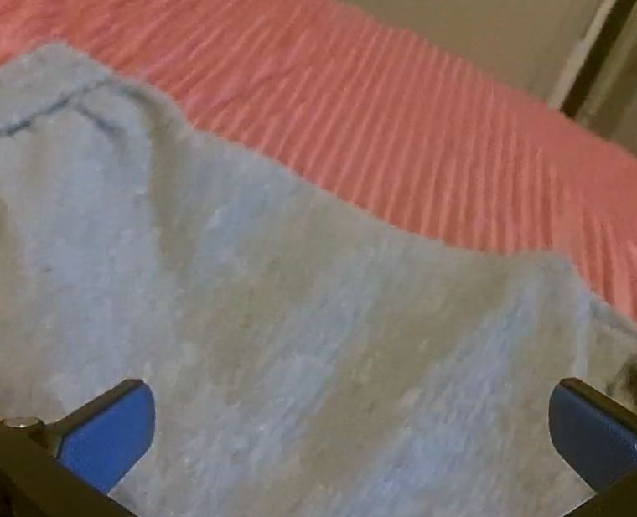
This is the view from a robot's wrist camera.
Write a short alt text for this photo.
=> Gripper over grey cloth on pink ribbed fabric
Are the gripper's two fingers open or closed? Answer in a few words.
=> Open, spread wide apart
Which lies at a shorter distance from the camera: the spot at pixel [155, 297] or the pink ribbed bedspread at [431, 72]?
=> The closer one is the spot at pixel [155, 297].
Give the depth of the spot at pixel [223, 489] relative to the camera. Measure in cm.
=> Close to 20.9 cm.
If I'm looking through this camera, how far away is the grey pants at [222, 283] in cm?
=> Depth: 28.3 cm.
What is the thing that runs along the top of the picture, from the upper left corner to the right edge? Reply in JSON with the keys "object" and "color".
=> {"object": "ribbed fabric cover", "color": "pink"}
